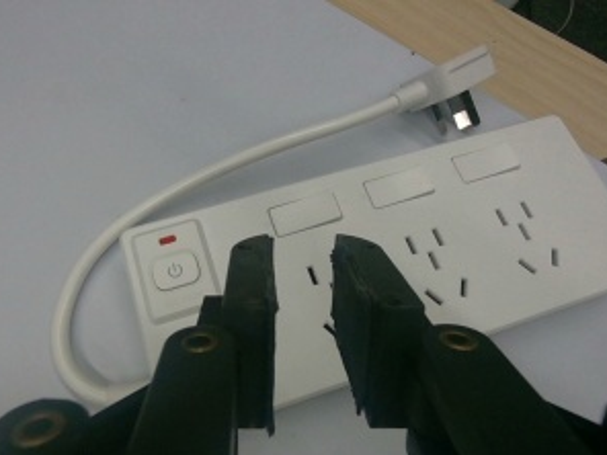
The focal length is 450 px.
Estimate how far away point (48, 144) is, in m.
0.23
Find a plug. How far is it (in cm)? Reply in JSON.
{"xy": [454, 87], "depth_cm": 20.7}
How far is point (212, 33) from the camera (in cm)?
25.7
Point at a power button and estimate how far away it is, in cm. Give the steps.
Location: (175, 273)
Endpoints: (154, 276), (198, 264)
Size in the image = √((198 − 154)² + (276 − 264)²) = 46 px
Physical size ≈ 1.8 cm
Distance from the camera = focal length × physical size ÷ size in the image = 450 × 1.8 ÷ 46 = 17.6 cm
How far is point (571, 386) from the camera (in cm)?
19.0
